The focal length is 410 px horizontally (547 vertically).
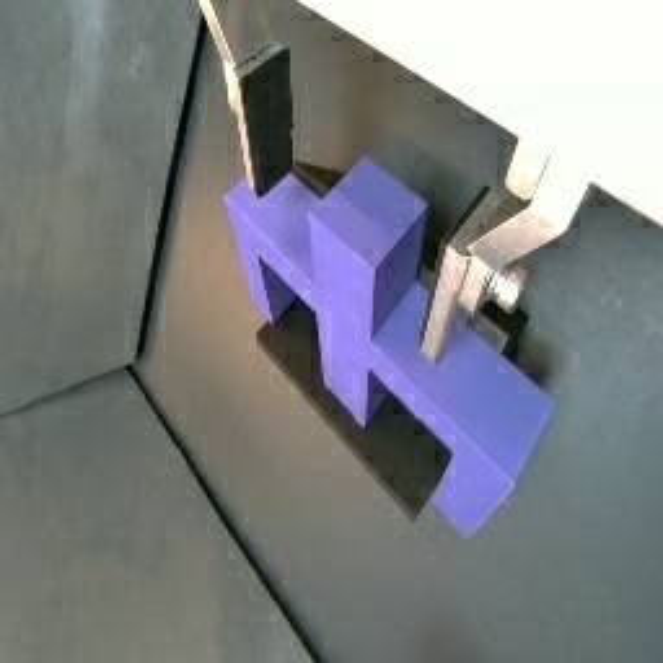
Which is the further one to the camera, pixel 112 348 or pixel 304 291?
pixel 112 348

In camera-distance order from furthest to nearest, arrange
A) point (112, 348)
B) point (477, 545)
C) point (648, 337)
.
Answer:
point (112, 348)
point (477, 545)
point (648, 337)

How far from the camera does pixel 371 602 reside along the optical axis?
0.862 feet

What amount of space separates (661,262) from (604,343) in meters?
0.031

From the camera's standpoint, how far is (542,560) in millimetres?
199

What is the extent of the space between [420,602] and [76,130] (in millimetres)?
346

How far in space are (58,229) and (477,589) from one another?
364 mm

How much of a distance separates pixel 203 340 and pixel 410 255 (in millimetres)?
228

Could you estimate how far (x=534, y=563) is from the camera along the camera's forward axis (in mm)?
201

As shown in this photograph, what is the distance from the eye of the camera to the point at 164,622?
1.016 feet

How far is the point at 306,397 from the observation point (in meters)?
0.227

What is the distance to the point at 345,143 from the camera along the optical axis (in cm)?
23.8

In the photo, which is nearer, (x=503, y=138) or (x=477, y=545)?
(x=503, y=138)

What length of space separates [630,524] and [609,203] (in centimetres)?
10.6

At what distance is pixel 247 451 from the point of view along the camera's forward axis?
31.8cm

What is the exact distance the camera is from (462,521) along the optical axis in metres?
0.184

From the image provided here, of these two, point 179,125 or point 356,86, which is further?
point 179,125

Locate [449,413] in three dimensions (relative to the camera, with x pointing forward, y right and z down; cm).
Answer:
(14.4, 4.5, 2.2)

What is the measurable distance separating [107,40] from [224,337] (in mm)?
178

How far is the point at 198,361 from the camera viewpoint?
1.119 feet

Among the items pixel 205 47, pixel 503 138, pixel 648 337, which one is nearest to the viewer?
pixel 648 337

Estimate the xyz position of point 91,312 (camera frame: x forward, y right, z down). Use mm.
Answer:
(361, -209, -13)

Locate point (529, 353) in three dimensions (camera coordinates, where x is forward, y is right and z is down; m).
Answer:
(0.192, 0.098, 0.008)
